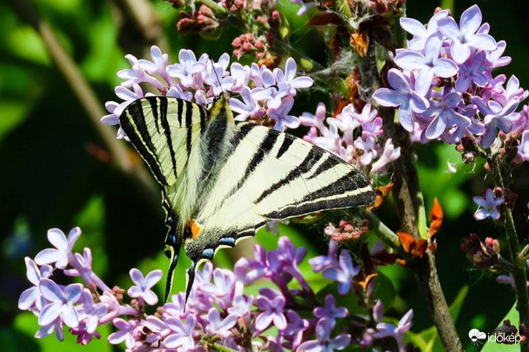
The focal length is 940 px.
How much is the width of the pale lilac flower @ (427, 63) (cm)?
=> 1.2 centimetres
How much is the width of the butterfly @ (231, 175) (cm)?
=> 6.7 centimetres
between the pale lilac flower @ (427, 63) and the purple lilac blossom @ (210, 85) which is further from camera
=> The purple lilac blossom
From the camera, how far is the butterfly @ (231, 175) (cm)?
=> 26.7 centimetres
